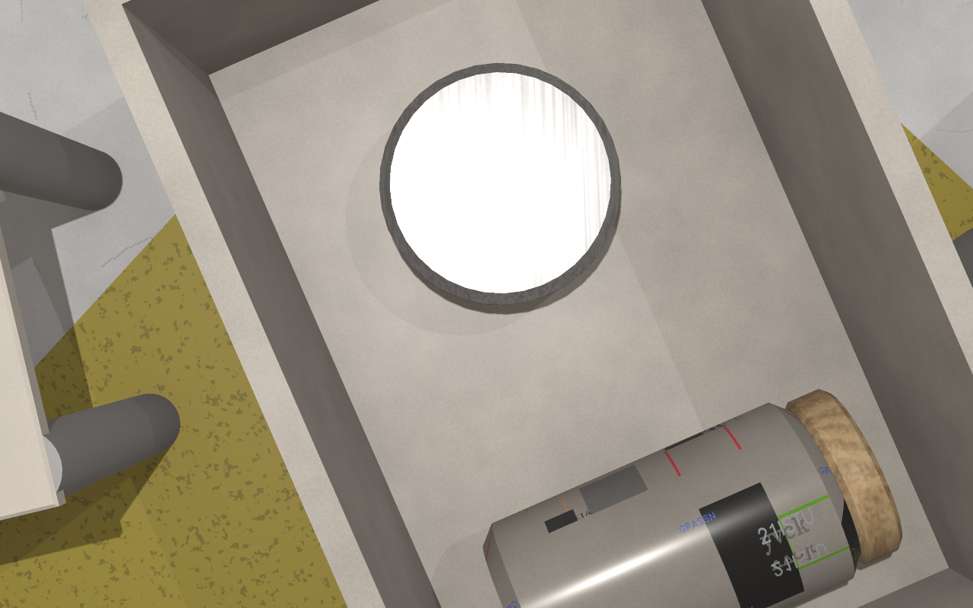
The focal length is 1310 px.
Measure the width of the can from the image. [cm] Number only.
=> 8
Estimate the camera's range to the can. [cm] Number only.
=> 46
